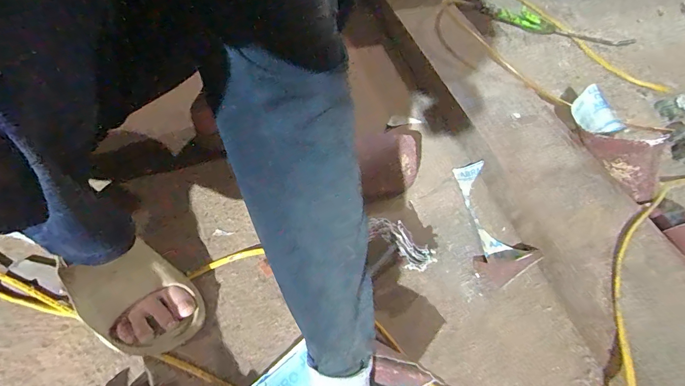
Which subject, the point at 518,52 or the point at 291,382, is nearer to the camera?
the point at 291,382

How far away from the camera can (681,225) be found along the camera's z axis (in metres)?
0.452

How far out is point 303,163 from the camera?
25.1 centimetres

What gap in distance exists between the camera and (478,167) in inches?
21.54

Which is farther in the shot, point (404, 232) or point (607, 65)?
point (607, 65)

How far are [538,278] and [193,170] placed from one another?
49.8 centimetres

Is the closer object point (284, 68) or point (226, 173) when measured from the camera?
point (284, 68)

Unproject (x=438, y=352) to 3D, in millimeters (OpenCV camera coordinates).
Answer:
(106, 176, 403)

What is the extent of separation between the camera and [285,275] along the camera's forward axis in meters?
0.271

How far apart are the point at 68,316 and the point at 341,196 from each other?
0.356m

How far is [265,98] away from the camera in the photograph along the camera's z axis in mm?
245

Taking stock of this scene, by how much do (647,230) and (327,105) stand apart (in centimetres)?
44.4

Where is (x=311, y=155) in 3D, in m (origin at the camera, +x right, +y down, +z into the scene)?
(-0.021, -0.025, 0.248)

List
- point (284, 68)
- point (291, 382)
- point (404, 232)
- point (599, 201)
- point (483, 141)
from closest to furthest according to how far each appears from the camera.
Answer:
1. point (284, 68)
2. point (291, 382)
3. point (404, 232)
4. point (599, 201)
5. point (483, 141)

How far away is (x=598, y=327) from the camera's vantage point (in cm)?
39.5

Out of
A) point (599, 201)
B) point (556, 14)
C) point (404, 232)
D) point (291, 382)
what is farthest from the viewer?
point (556, 14)

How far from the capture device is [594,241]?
1.409 ft

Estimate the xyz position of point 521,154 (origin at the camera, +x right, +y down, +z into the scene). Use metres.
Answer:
(0.256, -0.054, 0.523)

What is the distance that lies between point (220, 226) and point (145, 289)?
123mm

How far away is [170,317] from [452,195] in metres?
0.402

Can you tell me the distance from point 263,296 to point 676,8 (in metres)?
1.188

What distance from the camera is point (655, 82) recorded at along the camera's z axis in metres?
0.731

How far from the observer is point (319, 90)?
9.18 inches
